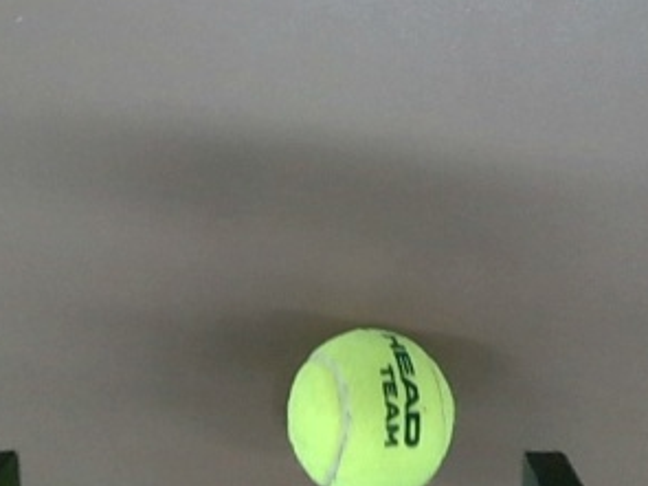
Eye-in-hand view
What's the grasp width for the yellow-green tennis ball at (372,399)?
6.5 cm
